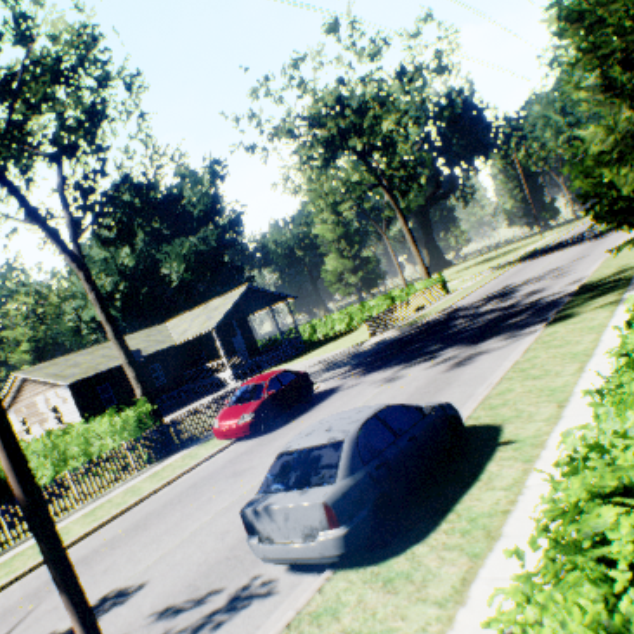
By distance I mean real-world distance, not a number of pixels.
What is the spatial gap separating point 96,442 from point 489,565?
18261mm

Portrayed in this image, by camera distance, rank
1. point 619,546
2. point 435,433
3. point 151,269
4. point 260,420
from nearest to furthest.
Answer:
point 619,546
point 435,433
point 260,420
point 151,269

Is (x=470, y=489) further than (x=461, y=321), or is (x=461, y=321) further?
(x=461, y=321)

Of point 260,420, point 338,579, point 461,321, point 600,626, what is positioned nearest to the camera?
point 600,626

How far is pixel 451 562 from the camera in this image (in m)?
6.49

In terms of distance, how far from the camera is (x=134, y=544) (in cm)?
1129

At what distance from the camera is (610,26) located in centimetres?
2027

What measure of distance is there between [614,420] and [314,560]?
4378 mm

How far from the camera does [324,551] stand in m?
6.91

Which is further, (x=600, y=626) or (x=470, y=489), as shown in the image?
(x=470, y=489)

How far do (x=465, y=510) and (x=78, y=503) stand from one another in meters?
14.0

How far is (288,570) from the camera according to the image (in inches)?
307

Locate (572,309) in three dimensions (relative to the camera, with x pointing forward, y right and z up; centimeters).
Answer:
(2016, 838, 9)

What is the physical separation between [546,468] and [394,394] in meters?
9.10

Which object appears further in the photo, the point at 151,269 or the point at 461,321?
the point at 151,269

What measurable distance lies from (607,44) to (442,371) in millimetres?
11763

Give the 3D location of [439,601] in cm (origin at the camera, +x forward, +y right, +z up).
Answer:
(577, 126, -302)

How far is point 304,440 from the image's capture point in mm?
8393

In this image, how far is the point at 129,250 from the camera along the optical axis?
195ft

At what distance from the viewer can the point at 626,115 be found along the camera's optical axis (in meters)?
21.3

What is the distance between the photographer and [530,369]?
1407 centimetres

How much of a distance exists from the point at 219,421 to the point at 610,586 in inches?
662

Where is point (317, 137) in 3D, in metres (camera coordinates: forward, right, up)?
(49.04, -0.35, 14.72)
